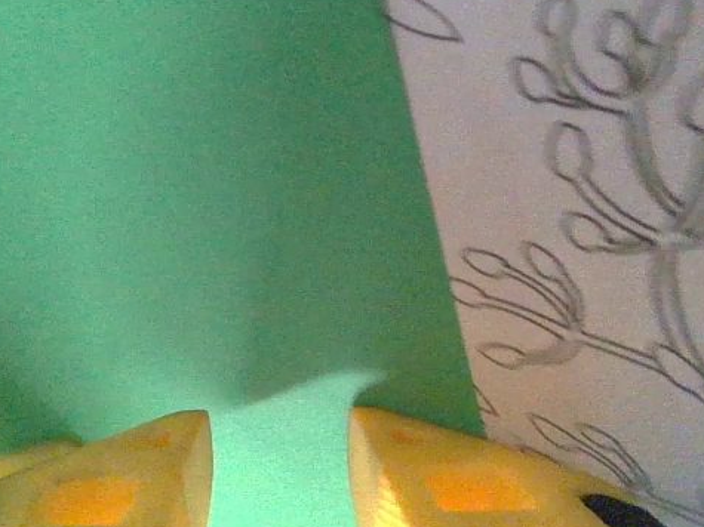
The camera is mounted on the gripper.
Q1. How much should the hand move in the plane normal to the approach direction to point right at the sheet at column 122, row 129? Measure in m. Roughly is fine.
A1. 0.02 m to the left, then 0.05 m up

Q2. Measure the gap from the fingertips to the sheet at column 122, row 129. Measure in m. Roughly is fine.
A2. 0.06 m

